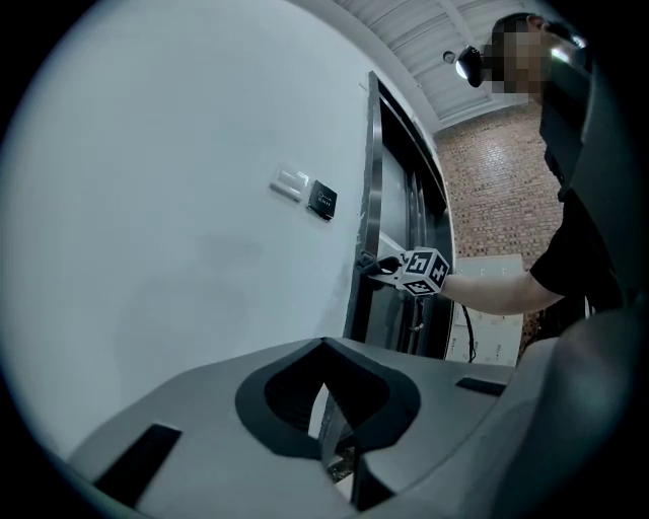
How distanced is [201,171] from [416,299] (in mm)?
1345

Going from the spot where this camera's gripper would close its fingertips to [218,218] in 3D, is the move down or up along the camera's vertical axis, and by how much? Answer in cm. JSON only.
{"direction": "up", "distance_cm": 12.4}

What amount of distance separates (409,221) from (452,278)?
111.6 centimetres

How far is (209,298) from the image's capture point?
0.225 meters

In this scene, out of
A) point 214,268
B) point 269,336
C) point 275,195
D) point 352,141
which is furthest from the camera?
point 352,141

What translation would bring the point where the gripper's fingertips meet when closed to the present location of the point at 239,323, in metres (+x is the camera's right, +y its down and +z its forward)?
(-0.166, 0.073, 0.141)

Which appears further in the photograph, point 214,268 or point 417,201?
point 417,201

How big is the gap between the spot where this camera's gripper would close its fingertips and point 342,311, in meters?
0.310

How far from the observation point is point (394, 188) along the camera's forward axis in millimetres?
1124

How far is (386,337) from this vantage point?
2.991 feet

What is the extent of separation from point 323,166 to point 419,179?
1.561 meters

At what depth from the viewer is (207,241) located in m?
0.232

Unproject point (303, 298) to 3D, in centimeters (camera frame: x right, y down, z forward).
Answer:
(-4.7, 9.6, 33.9)

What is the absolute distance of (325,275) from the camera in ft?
1.250

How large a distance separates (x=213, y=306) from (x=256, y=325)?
0.088 meters

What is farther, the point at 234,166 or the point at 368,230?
the point at 368,230

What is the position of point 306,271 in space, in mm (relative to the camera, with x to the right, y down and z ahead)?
(-41, 34, 351)

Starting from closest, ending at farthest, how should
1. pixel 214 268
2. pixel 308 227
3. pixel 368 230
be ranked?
1. pixel 214 268
2. pixel 308 227
3. pixel 368 230

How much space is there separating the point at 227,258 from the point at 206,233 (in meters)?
0.060

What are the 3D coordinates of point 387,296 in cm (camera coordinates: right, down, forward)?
(40.6, 25.8, 92.5)

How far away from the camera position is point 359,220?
0.482 meters

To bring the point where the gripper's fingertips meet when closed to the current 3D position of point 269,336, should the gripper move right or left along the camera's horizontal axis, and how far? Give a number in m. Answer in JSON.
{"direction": "left", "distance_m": 0.120}

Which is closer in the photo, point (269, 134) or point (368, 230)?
point (269, 134)

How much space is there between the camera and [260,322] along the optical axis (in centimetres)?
27.4

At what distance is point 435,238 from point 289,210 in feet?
7.266

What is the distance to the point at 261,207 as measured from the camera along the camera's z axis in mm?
299

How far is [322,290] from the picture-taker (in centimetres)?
37.2
